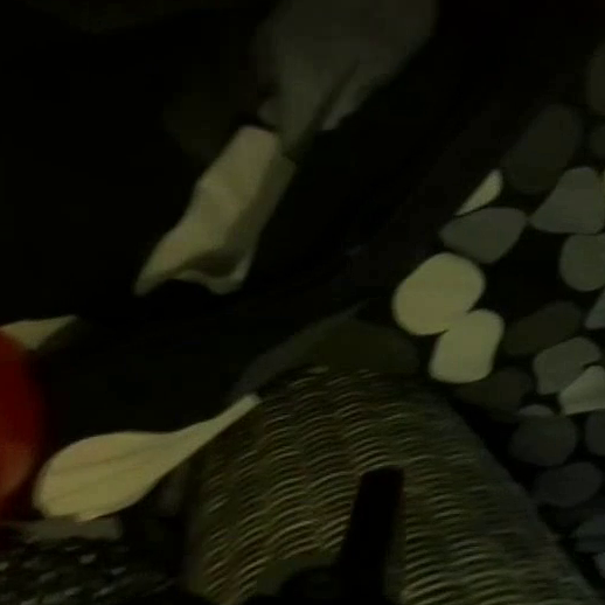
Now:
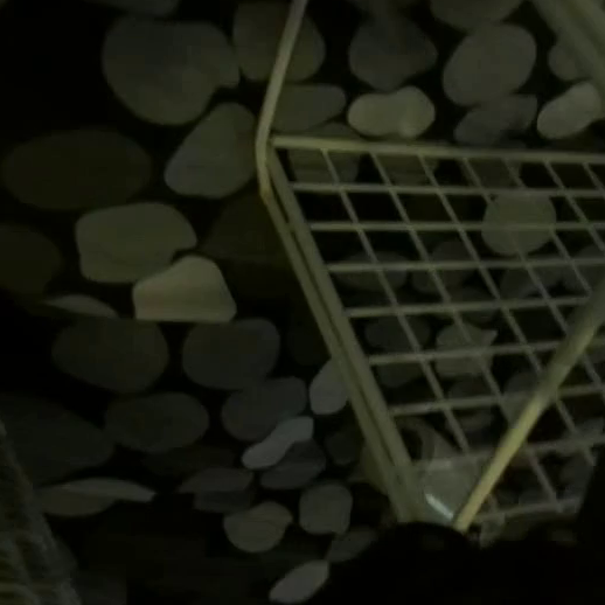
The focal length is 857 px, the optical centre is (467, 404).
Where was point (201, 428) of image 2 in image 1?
[596, 485]
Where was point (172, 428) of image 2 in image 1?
[575, 486]
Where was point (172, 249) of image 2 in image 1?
[581, 364]
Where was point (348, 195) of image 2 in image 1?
out of view
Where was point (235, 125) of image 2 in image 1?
out of view
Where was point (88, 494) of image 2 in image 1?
hidden
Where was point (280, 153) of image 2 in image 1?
out of view
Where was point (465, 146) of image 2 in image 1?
out of view
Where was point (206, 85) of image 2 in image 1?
out of view
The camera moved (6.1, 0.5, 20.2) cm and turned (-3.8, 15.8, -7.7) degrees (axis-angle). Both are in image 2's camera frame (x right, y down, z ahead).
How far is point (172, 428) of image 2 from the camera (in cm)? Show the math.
In image 1: (575, 486)
Lens distortion: small
With the camera's turn undone = (575, 486) rotated by (3.8, -15.8, 7.7) degrees = (330, 427)
Disparity in x = 330 - 172 = 158 px
Pixels from centre = 330 - 467 = -137 px
Depth = (focal length · move right - pixels from centre · move ahead) / disparity = (857 · 6.1 - (-137) · 20.2) / 158 = (5227.7 - (-2767.4)) / 158 = 7995.1 / 158 = 50.6 cm
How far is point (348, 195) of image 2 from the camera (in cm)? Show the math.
In image 1: out of view, so can't triangulate
Estimated depth ≈ 42.2 cm
